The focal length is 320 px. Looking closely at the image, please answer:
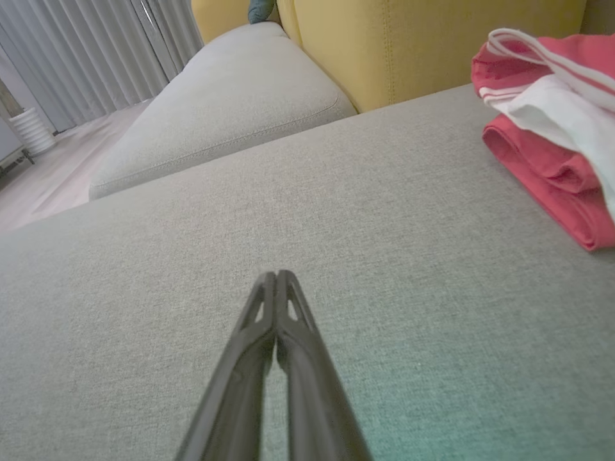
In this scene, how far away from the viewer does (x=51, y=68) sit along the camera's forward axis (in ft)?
10.028

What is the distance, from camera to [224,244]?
22.5 centimetres

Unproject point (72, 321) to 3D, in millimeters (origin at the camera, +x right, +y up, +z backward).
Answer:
(-165, -63, -200)

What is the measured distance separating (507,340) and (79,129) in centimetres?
418.5

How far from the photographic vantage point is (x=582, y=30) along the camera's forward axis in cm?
49.8

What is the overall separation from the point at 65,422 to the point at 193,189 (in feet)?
0.748

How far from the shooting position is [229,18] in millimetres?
2325

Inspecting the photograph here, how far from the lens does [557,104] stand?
6.81 inches

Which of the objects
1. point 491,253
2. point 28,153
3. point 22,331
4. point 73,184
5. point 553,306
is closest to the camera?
point 553,306

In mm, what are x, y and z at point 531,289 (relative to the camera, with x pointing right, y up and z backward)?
(103, -28, -153)

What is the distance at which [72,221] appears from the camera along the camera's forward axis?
0.347m

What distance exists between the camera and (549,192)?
187 mm

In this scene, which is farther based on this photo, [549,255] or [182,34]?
[182,34]

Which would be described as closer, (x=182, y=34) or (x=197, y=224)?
(x=197, y=224)

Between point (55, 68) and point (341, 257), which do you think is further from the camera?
point (55, 68)

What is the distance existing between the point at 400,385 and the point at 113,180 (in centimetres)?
63.0

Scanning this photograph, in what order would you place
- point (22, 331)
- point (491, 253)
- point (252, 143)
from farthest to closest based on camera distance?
1. point (252, 143)
2. point (22, 331)
3. point (491, 253)

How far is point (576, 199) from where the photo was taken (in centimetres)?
16.9

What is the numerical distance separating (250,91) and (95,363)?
63.4cm

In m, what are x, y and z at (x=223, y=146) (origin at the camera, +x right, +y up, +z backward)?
(-0.152, 0.152, -0.573)

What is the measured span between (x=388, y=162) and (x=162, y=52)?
147.64 inches

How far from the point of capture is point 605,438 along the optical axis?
0.355 feet

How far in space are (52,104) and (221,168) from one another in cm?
415.0
